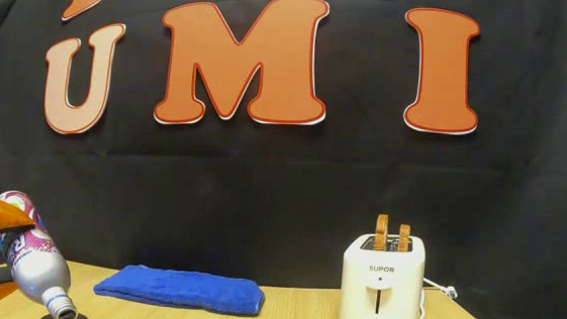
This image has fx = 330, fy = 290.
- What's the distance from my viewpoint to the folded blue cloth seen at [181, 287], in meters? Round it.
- 0.61 meters
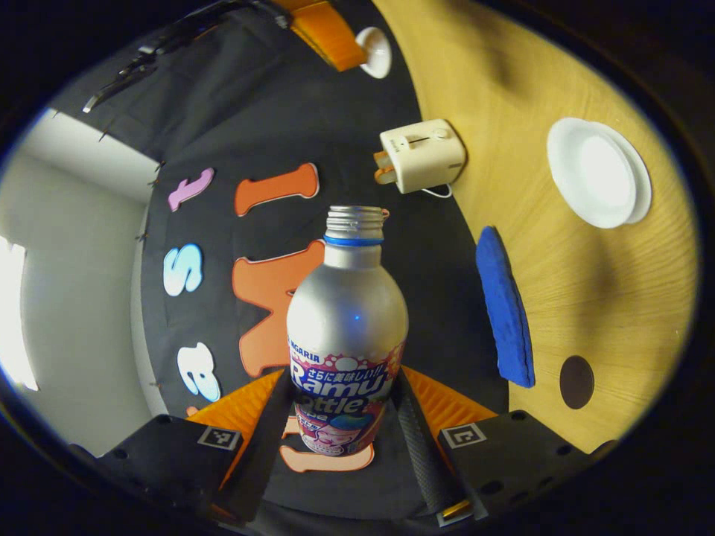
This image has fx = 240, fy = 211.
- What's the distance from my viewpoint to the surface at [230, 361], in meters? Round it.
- 0.55 meters
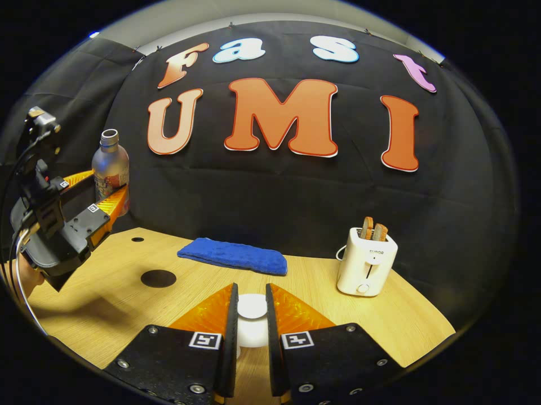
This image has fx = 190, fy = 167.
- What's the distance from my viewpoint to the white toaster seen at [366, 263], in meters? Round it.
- 0.36 meters
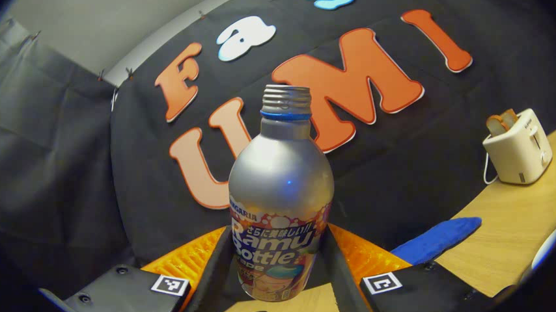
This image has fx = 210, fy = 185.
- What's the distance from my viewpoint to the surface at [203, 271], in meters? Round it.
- 0.08 meters
